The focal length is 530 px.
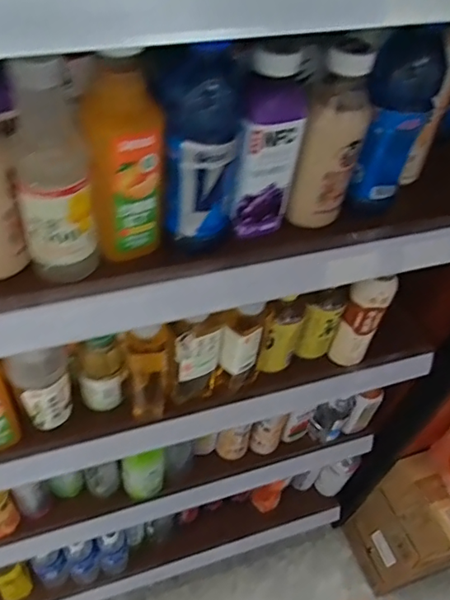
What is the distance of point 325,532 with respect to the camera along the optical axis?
4.773 ft

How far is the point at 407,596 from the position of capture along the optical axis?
146.7cm

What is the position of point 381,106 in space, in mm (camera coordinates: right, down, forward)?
(153, -190, 549)

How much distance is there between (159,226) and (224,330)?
0.209m

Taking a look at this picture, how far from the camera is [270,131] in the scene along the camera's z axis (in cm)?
48.4

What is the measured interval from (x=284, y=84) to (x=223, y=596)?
122.1 cm

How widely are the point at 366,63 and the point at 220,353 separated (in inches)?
15.11

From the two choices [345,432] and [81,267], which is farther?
[345,432]

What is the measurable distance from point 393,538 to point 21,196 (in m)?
1.144

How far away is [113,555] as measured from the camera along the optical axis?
107.7 cm

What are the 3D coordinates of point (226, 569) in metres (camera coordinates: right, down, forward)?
(0.003, 0.683, 1.315)

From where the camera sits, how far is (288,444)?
110.0cm

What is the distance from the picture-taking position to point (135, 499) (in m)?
0.978

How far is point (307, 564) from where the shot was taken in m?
1.363

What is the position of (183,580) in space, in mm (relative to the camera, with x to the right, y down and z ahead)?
(-102, 689, 1264)

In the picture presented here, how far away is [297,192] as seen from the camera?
56.2 centimetres

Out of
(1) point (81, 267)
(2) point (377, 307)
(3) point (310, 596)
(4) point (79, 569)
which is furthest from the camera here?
(3) point (310, 596)

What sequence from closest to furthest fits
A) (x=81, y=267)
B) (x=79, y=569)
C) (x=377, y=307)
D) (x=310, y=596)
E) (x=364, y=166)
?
(x=81, y=267) → (x=364, y=166) → (x=377, y=307) → (x=79, y=569) → (x=310, y=596)

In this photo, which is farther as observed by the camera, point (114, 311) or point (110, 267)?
point (114, 311)

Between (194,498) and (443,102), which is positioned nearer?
(443,102)

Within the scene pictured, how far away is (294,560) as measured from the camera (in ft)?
4.449

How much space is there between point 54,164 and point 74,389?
1.159 ft

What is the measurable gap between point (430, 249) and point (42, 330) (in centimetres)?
44.5
